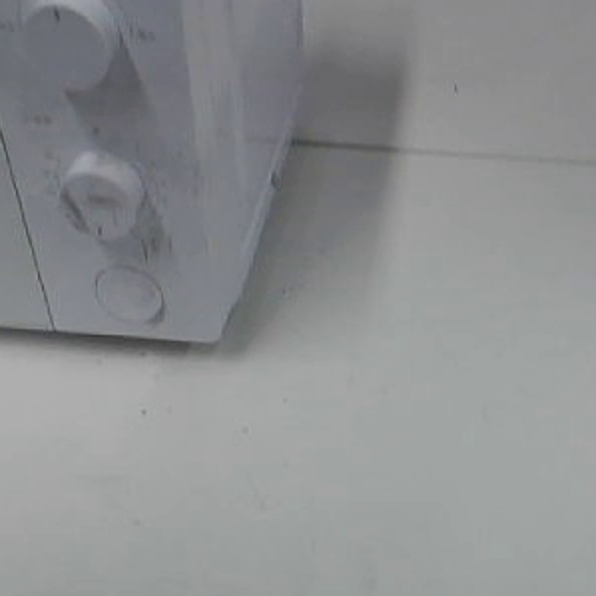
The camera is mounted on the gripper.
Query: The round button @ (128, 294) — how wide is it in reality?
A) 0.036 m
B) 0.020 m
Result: A) 0.036 m
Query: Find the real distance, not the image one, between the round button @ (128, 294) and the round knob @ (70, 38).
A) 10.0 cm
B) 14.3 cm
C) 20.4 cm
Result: B) 14.3 cm
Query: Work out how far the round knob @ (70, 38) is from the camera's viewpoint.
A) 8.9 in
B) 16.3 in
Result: B) 16.3 in
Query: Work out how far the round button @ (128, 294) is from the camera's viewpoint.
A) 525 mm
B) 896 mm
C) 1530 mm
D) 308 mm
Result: A) 525 mm
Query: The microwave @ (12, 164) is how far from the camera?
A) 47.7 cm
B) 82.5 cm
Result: A) 47.7 cm
